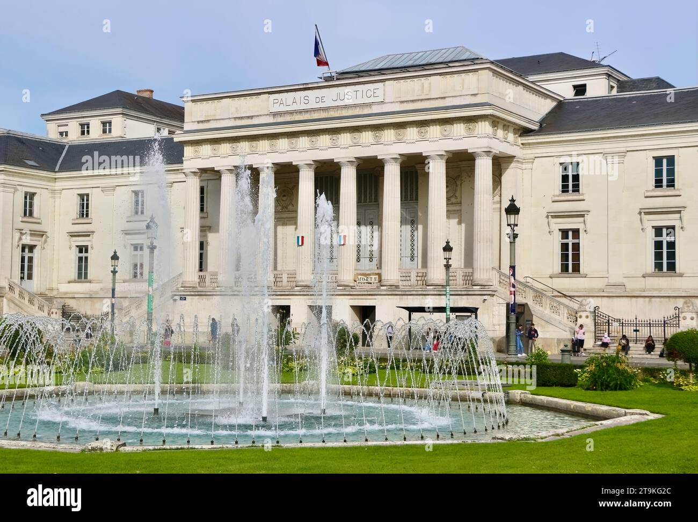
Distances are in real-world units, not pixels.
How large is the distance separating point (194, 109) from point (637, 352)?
92.5ft

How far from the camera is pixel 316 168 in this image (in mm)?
54625

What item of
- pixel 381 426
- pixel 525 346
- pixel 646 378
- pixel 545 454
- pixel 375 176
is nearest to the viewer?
pixel 545 454

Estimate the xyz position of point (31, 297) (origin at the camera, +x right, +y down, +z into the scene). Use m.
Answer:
(-19.41, 2.25, 57.84)

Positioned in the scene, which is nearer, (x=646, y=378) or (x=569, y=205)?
(x=646, y=378)

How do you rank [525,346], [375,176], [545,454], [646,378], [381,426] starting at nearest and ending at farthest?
[545,454]
[381,426]
[646,378]
[525,346]
[375,176]

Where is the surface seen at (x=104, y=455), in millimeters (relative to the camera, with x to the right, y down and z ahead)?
(-4020, 3206, 15562)

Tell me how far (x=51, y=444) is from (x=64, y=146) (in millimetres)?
53180

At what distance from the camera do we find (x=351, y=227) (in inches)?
1953

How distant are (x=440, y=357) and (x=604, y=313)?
53.7 ft

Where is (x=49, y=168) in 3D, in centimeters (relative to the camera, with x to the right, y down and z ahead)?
(-2018, -620, 6359)

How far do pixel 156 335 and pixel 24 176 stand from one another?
1539 inches

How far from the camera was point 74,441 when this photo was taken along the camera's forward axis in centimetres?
1897

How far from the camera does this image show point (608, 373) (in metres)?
26.2

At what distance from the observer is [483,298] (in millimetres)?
45062

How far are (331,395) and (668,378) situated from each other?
9.92 metres

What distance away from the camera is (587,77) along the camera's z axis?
62094 millimetres

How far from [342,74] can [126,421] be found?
37.8m

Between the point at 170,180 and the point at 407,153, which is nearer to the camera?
the point at 407,153

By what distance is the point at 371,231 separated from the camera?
53.4m

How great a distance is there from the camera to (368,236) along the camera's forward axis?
2101 inches

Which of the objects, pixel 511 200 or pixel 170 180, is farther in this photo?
pixel 170 180

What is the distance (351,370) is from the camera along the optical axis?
3050 centimetres
